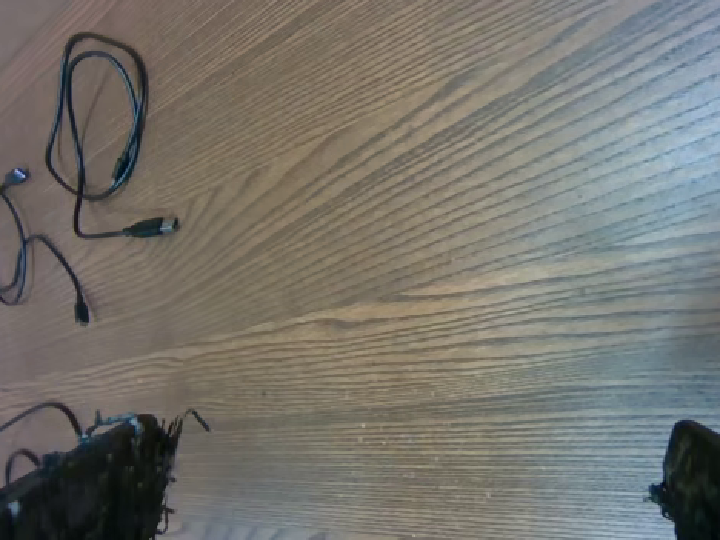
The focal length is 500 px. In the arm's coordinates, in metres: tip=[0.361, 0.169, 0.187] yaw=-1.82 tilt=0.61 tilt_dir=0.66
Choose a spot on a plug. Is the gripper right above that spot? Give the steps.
Plug: pixel (154, 226)
Where the gripper would land: (603, 303)
Gap right in the picture ≈ -0.381 m
Gap up in the picture ≈ 0.038 m
Picture right, in the arm's axes = (cos(yaw), sin(yaw)) = (cos(-1.82), sin(-1.82)) = (-0.247, -0.969)
Picture up, in the arm's axes = (-sin(yaw), cos(yaw)) = (0.969, -0.247)
Move = gap right · picture right + gap up · picture up = -0.381 · (-0.247, -0.969) + 0.038 · (0.969, -0.247) = (0.131, 0.360) m
Target = tip + move = (0.361, 0.169) + (0.131, 0.360) = (0.492, 0.529) m
Distance to move = √(0.131² + 0.360²) = 0.383 m
Lined up (within 0.02 m)? 0.383 ≥ 0.02, so no
